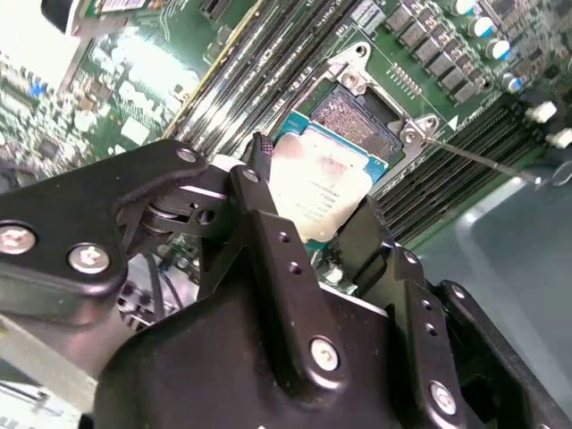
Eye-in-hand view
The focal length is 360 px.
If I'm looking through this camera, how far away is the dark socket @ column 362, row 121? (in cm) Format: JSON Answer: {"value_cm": 19.5}
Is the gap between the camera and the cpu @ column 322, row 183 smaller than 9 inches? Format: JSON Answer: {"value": true}
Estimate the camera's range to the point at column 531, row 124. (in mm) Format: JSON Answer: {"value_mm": 182}
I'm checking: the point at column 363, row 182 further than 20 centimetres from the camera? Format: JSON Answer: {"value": false}
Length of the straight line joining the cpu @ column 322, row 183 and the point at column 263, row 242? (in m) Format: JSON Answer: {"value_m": 0.070}
